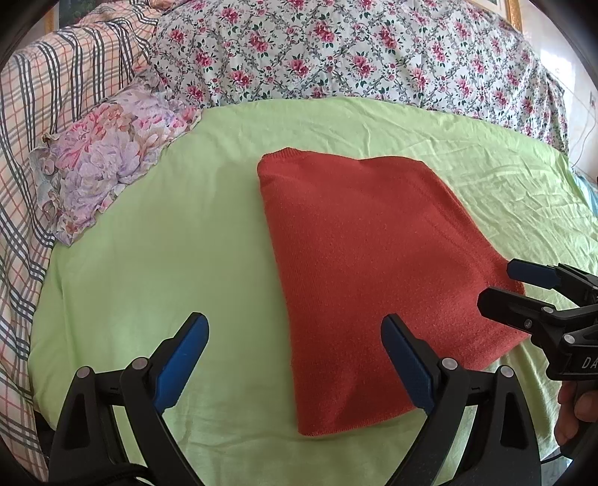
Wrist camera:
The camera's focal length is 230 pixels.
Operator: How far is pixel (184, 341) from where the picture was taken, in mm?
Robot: I'd estimate 84mm.
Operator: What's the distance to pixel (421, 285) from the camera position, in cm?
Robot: The depth is 18.2cm.
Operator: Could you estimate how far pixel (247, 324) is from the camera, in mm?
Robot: 205mm.
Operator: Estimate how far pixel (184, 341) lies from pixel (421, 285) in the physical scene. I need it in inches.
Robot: About 7.4in.
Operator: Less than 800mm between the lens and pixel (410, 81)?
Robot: yes
